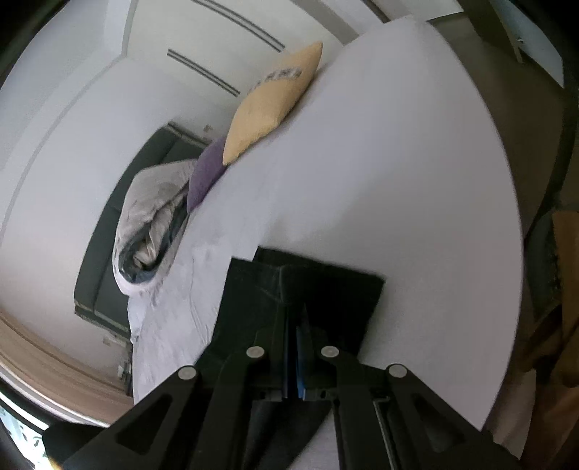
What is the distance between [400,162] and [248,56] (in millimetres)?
2517

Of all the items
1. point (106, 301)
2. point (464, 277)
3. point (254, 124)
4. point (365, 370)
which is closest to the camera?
point (365, 370)

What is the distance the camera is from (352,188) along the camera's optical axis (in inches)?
8.40

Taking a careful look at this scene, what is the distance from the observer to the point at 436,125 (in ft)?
0.530

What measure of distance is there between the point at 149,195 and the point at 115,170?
1.177m

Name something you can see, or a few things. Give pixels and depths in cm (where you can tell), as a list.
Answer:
- black denim (308, 289)
- rumpled grey duvet (152, 217): 98.9 cm
- purple cushion (206, 174): 88.2 cm
- tan cushion (275, 101): 49.5 cm
- white sheet (416, 181): 15.8 cm

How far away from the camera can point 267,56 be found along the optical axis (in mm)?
1726

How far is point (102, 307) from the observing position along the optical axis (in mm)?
1468

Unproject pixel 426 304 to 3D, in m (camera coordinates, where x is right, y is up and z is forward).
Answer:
(0.082, -0.035, 0.111)

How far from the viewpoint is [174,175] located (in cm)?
115.4

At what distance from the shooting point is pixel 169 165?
120.3 cm

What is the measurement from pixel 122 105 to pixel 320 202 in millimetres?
2551

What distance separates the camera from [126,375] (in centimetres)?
140.5

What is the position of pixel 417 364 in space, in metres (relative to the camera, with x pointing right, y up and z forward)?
(0.072, -0.067, 0.096)

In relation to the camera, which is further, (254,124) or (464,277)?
(254,124)

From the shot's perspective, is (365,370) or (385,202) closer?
(365,370)

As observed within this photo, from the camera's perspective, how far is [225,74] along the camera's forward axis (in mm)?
1874

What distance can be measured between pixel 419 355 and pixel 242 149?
714 mm
